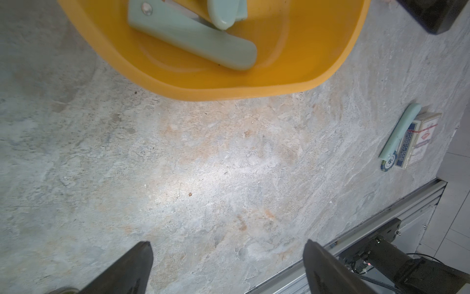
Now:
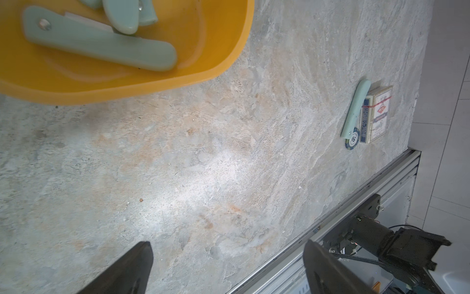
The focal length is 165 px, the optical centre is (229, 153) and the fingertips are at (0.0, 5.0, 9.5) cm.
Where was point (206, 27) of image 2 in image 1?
[288, 30]
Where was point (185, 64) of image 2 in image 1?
[261, 66]
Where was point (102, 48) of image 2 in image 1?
[193, 40]
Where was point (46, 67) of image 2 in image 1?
[138, 52]
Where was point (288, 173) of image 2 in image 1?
[324, 187]
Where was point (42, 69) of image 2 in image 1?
[136, 54]
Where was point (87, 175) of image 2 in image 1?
[149, 163]
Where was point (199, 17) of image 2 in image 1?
[283, 18]
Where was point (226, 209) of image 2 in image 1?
[261, 214]
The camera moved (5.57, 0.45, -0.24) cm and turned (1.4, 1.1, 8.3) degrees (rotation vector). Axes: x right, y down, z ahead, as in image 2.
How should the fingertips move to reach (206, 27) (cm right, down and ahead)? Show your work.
Same point in image 1: (288, 30)
Lens distortion: small
Without the rotation = (288, 30) rotated by (-1.4, -1.1, -8.3) degrees = (266, 30)
Shift in x = 266 - 206 = 60 px
Pixels from centre = 266 - 229 = 37 px
Depth = (focal length * move right - pixels from centre * move ahead) / shift = (165 * 5.57 - 37 * (-0.24)) / 60 = (919.05 - (-8.88)) / 60 = 927.93 / 60 = 15.5 cm
Right of the camera ~ -2.1 cm
Down from the camera ~ -11.1 cm
Offset = (right, down, depth) - fingertips = (-2.1, -11.1, 15.5) - (0.0, 5.0, 9.5) = (-2.1, -16.1, 6.0) cm
Is that point where the fingertips would close? no
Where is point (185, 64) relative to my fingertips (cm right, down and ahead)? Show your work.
Same point in image 1: (261, 66)
Lens distortion: small
Without the rotation = (261, 66) rotated by (-1.4, -1.1, -8.3) degrees = (245, 68)
Shift in x = 245 - 185 = 60 px
Pixels from centre = 245 - 229 = 16 px
Depth = (focal length * move right - pixels from centre * move ahead) / shift = (165 * 5.57 - 16 * (-0.24)) / 60 = (919.05 - (-3.84)) / 60 = 922.89 / 60 = 15.4 cm
Right of the camera ~ -4.1 cm
Down from the camera ~ -7.8 cm
Offset = (right, down, depth) - fingertips = (-4.1, -7.8, 15.4) - (0.0, 5.0, 9.5) = (-4.1, -12.8, 5.9) cm
Is that point where the fingertips would close? no
